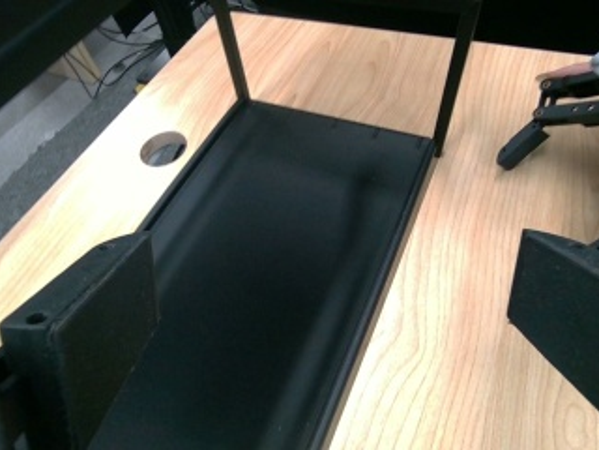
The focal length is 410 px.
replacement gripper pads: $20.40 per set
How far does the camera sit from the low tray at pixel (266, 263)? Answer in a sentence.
The low tray at pixel (266, 263) sits 11 inches from the camera.
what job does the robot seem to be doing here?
it seems to be reaching toward an empty black shelf on the table, but the exact task isn't clear.
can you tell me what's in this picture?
a black shelf-like frame with an empty flat base sits on a light wood table with a round hole in it, with dark gripper jaws in the foreground and another black gripper-like part off to the right.
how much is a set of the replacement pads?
$20.40 per set
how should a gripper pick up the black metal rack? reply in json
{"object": "black metal rack", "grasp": "close the jaws around one of the thin upright posts", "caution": "lift slowly and keep it level so it doesn't tip or scrape the table"}
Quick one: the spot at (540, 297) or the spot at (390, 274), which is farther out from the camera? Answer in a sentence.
Depth comparison of the spot at (390, 274) and the spot at (540, 297): the farther is the spot at (390, 274).
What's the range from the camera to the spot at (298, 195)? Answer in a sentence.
From the lens, the spot at (298, 195) is about 12 inches away.
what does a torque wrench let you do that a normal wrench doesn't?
it lets you tighten a bolt to a specific set torque.
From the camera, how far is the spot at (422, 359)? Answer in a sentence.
From the viewpoint of this photo, the spot at (422, 359) is 10 inches away.
